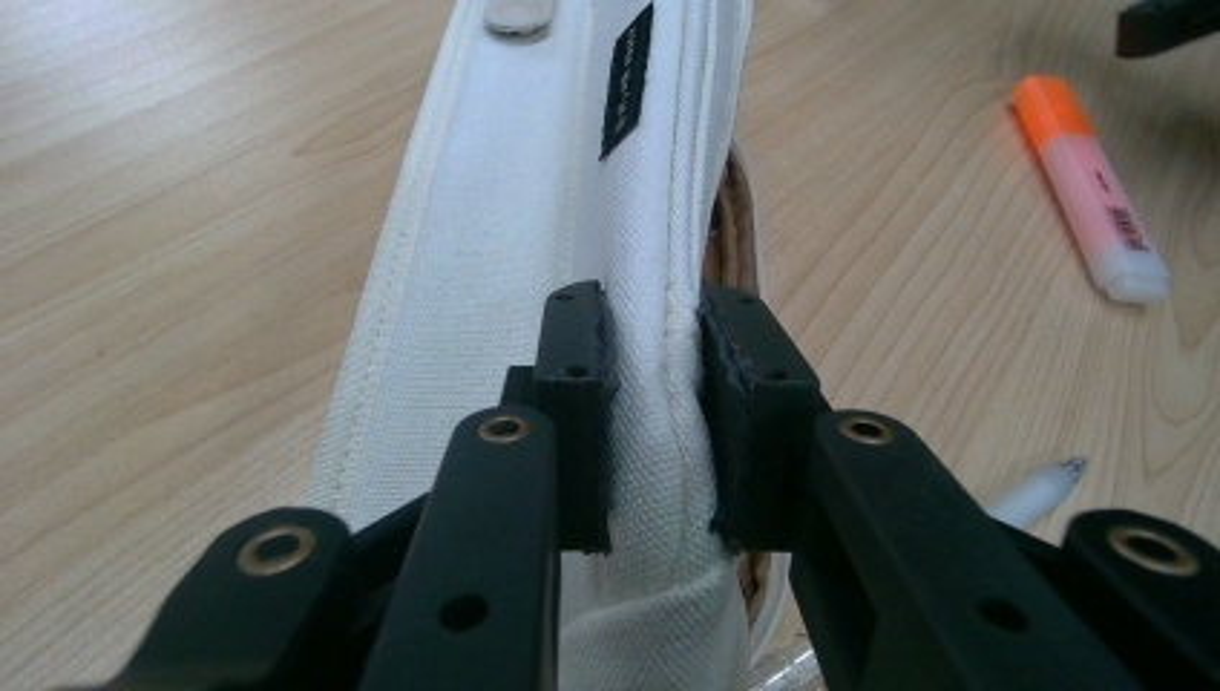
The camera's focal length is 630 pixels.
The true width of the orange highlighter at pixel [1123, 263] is 23 millimeters.
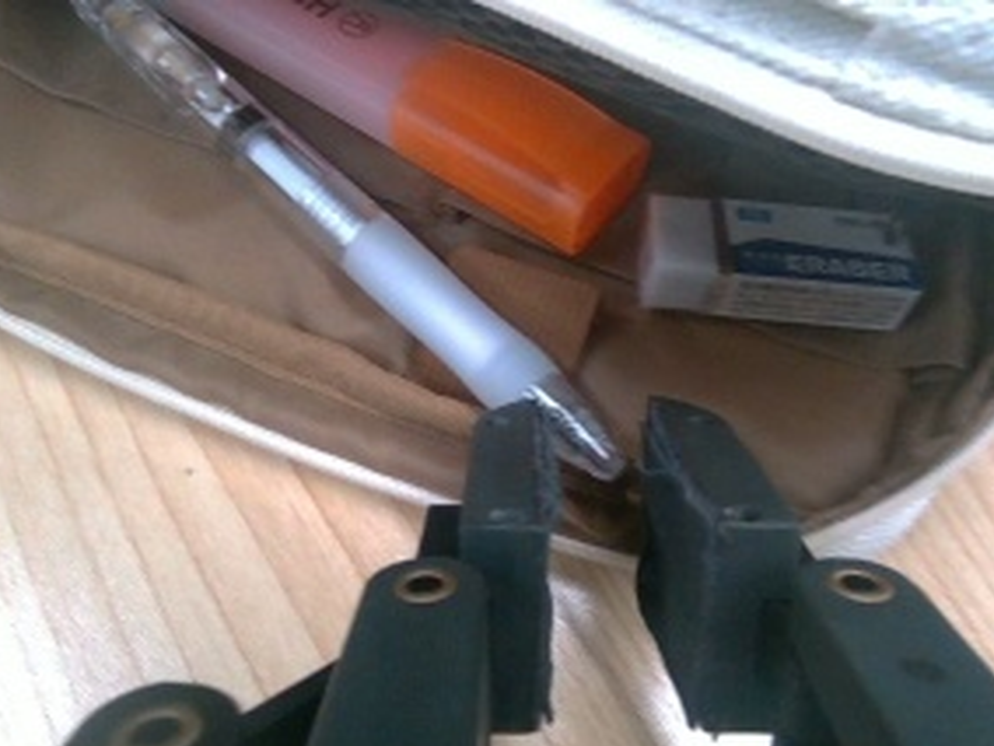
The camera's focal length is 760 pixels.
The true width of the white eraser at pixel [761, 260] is 19 millimeters.
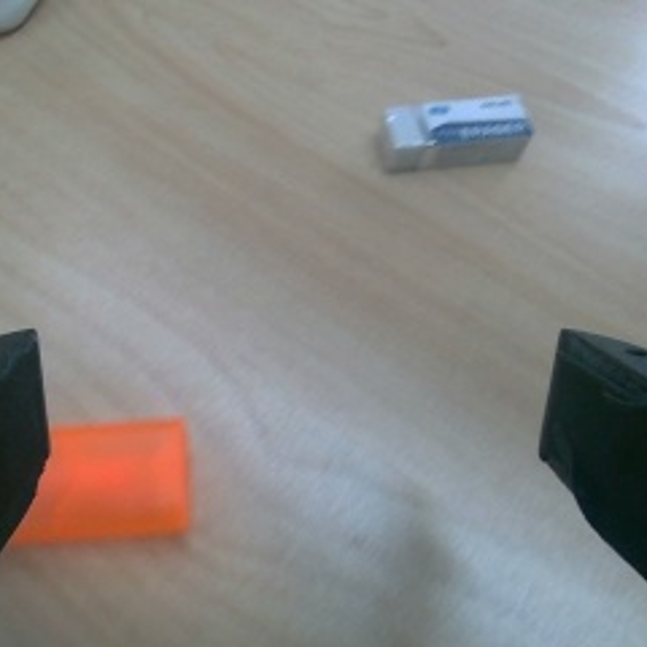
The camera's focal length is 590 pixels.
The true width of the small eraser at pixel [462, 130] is 20 millimeters.
